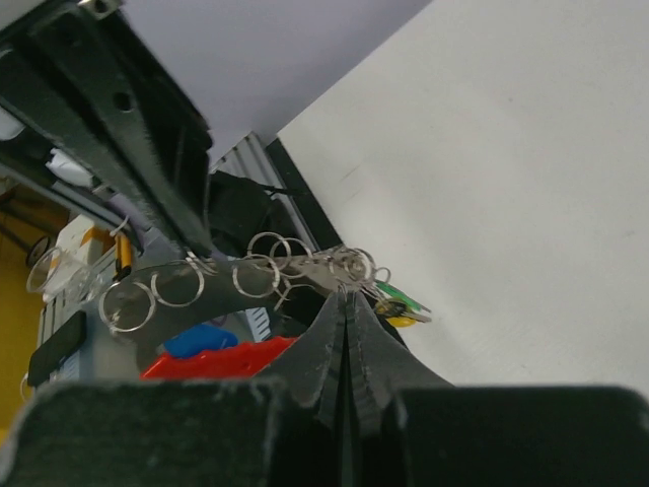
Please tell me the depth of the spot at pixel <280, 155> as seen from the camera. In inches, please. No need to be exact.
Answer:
29 inches
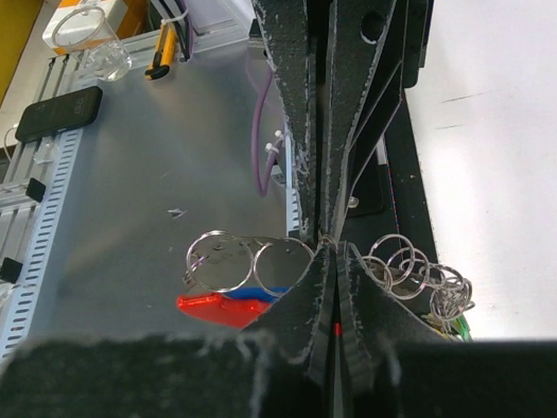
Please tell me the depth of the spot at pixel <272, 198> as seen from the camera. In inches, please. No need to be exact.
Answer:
22 inches
